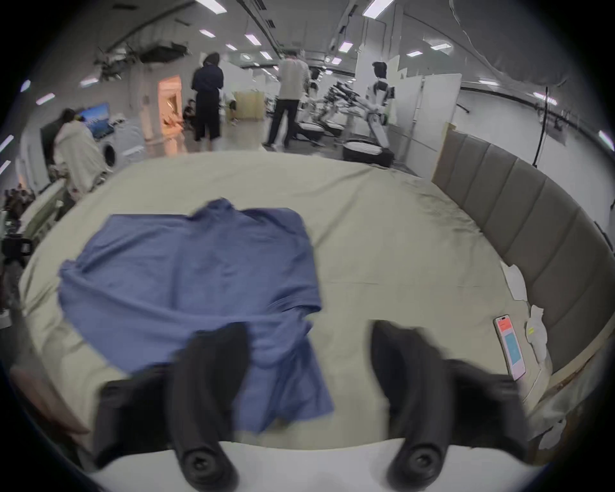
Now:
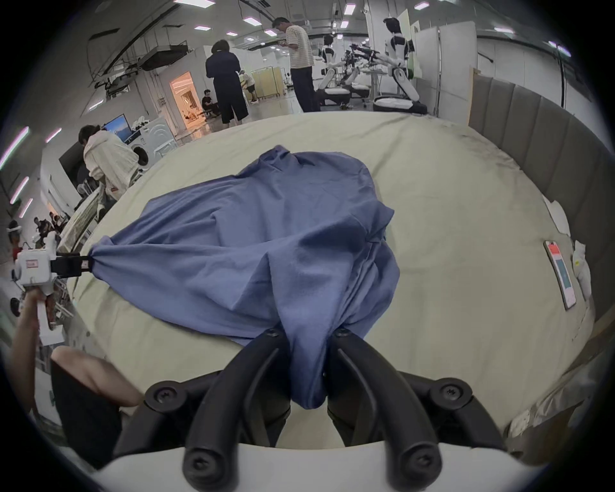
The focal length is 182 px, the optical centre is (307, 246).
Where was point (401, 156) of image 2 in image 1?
[349, 225]
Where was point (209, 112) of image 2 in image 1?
[187, 123]
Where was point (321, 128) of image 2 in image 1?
[276, 176]
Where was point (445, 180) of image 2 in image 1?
[391, 258]
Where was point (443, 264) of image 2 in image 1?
[364, 367]
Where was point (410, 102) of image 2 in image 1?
[379, 148]
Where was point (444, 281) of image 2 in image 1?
[361, 385]
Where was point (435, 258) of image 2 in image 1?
[357, 361]
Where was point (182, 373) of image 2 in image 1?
out of view
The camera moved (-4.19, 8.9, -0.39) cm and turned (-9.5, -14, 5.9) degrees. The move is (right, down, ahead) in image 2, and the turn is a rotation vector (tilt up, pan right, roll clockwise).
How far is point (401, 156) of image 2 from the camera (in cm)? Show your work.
In image 1: (349, 225)
Lens distortion: too large to triangulate
Depth ≈ 37.3 cm
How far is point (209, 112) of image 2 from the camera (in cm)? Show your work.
In image 1: (187, 123)
Lens distortion: too large to triangulate
Depth ≈ 486.0 cm
